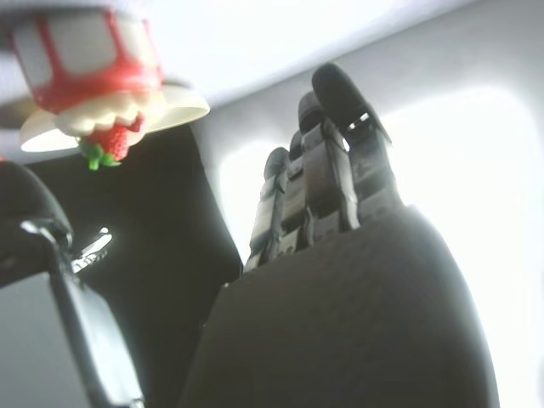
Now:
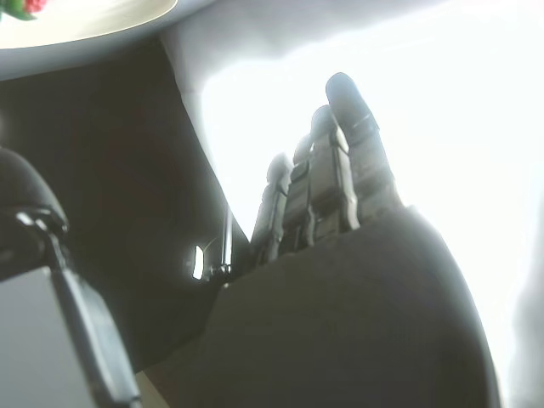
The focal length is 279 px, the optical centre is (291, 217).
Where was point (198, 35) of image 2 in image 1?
[222, 123]
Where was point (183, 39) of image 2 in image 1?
[209, 126]
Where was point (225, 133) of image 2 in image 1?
[243, 202]
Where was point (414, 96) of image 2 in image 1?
[412, 176]
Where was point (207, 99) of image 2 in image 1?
[228, 174]
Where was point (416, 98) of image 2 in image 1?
[414, 178]
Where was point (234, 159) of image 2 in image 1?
[250, 226]
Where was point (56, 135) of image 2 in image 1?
[90, 204]
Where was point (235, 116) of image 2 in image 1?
[253, 188]
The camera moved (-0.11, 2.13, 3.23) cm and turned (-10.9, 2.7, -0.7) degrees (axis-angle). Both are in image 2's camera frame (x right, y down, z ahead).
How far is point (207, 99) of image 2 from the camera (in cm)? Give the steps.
In image 1: (228, 174)
Lens distortion: small
With the camera's turn undone = (228, 174) rotated by (10.9, -2.7, 0.7) degrees = (211, 115)
Parallax in y = 115 - 99 = 16 px
Pixels from centre = 115 - 217 = -102 px
Depth = (focal length * move down - pixels from centre * move ahead) / parallax = (279 * 2.13 - (-102) * 3.23) / 16 = (594.27 - (-329.46)) / 16 = 923.73 / 16 = 57.7 cm
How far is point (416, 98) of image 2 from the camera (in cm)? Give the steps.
In image 1: (414, 178)
Lens distortion: small
With the camera's turn undone = (414, 178) rotated by (10.9, -2.7, 0.7) degrees = (405, 125)
Parallax in y = 125 - 98 = 27 px
Pixels from centre = 125 - 217 = -92 px
Depth = (focal length * move down - pixels from centre * move ahead) / parallax = (279 * 2.13 - (-92) * 3.23) / 27 = (594.27 - (-297.16)) / 27 = 891.43 / 27 = 33.0 cm
